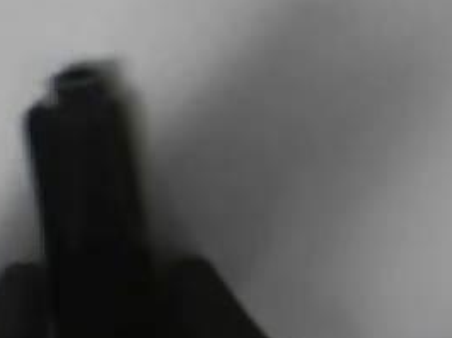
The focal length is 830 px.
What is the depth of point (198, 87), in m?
0.106
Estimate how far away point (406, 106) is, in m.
0.107
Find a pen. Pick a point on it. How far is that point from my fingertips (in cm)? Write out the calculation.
Where the fingertips would meet: pixel (109, 329), depth: about 12.1 cm
Pen: pixel (87, 186), depth: about 10.8 cm
Ahead = object depth - fingertip depth = 10.8 - 12.1 = -1.3 cm
Right of the fingertips: about -0.3 cm
Down from the fingertips: about -2.1 cm
Distance = sqrt(ahead^2 + right^2 + down^2) = sqrt((-1.3)^2 + (-0.3)^2 + (-2.1)^2) = 2.5 cm
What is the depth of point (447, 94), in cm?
10.6
